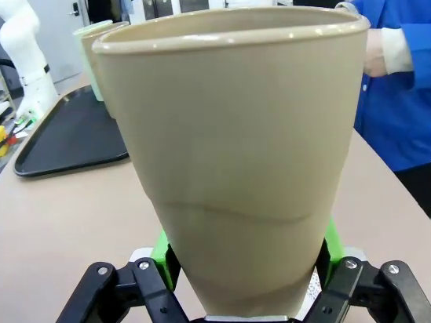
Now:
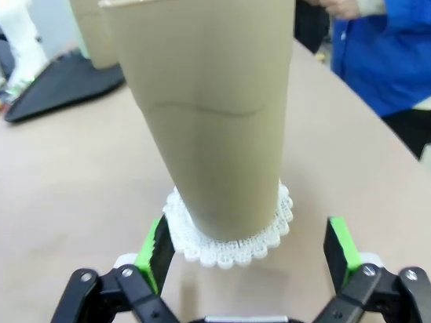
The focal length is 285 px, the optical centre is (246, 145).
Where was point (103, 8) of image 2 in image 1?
moved
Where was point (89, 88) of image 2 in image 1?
[104, 146]
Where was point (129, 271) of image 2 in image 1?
on the gripper
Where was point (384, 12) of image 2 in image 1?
[410, 70]
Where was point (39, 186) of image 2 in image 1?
[61, 267]
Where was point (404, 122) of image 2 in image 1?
[423, 176]
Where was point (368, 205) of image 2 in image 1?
hidden
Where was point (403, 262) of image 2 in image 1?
out of view
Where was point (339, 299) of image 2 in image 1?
on the gripper
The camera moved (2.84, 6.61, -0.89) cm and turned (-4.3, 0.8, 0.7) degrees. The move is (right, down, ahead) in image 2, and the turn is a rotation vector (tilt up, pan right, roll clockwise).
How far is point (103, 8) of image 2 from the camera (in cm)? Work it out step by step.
Match in image 1: it moved, so can't triangulate
Depth by eye ≈ 8.8 cm
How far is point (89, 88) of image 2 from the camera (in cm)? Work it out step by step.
Match in image 1: (104, 146)
Lens distortion: too large to triangulate
Depth by eye ≈ 40.4 cm
